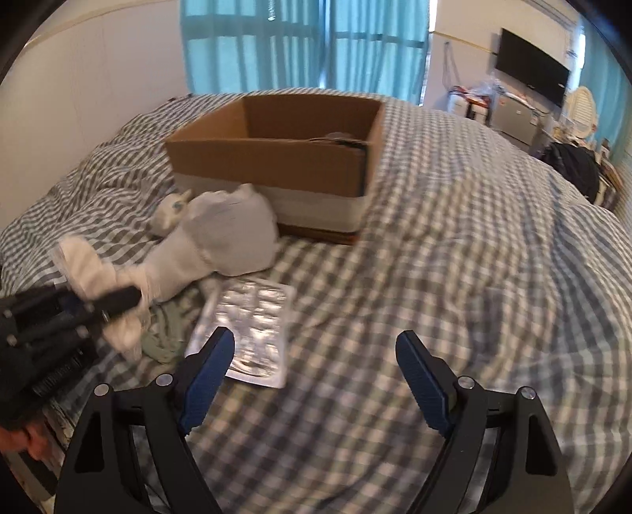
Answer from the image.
Operator: Where in the image do you see the silver blister pack, and how far from the camera (in cm)?
Robot: (248, 327), 17 centimeters
Operator: Camera distance of the checked bedspread seen at (454, 257)? (in cm) A rough figure will do.
Robot: 21
Operator: Please tell me the depth of the open cardboard box seen at (276, 158) as seen from the camera. (in cm) A rough figure will do.
Robot: 18
Operator: How far does point (405, 89) lie from the point of view of this shot? (in cm) A rough figure will do.
Robot: 169
Operator: Along the viewing direction, how far away is point (486, 120)? (in cm) A rough figure will do.
Robot: 121
